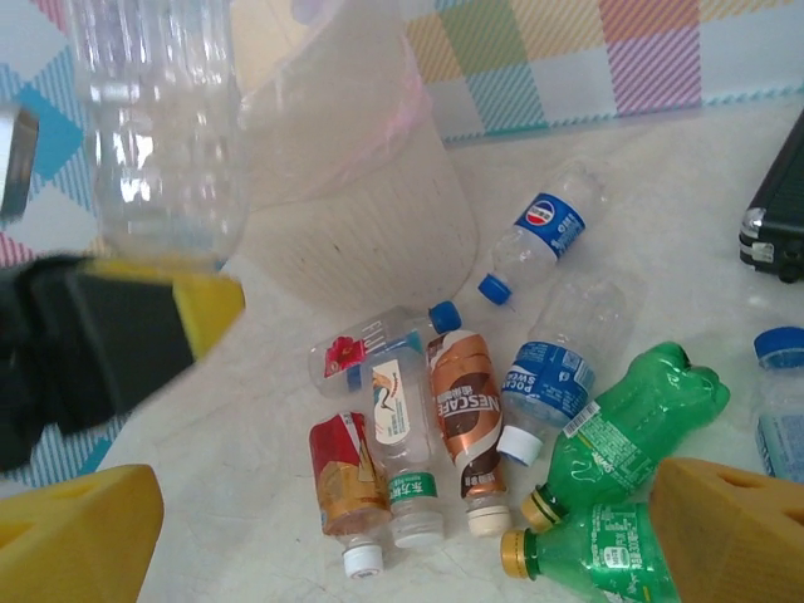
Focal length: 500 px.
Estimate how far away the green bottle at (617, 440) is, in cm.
34.4
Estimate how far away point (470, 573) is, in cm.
37.6
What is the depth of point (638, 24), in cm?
50.5
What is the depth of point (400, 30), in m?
0.389
